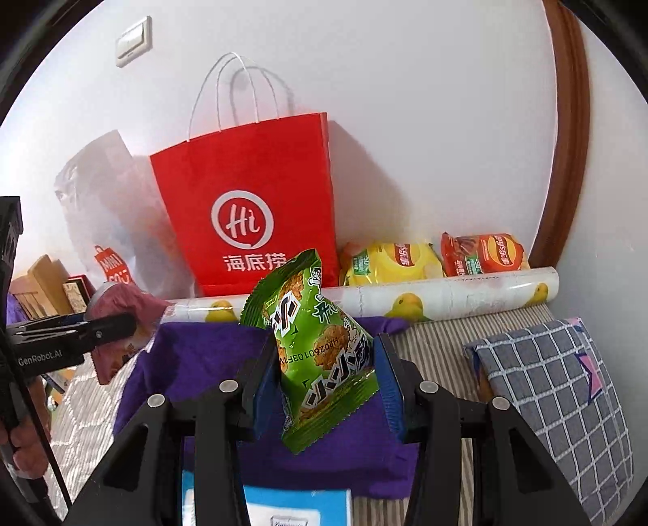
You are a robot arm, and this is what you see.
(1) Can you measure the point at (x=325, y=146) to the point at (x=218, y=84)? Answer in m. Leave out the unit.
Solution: 0.221
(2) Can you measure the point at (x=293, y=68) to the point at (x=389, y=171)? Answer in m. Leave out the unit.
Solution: 0.222
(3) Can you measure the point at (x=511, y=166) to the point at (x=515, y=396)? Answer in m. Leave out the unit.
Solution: 0.388
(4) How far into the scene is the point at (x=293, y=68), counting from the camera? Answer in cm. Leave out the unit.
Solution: 26.2
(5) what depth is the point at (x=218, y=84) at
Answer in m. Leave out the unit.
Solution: 0.268
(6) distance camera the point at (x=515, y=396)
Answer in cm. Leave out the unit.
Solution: 18.7
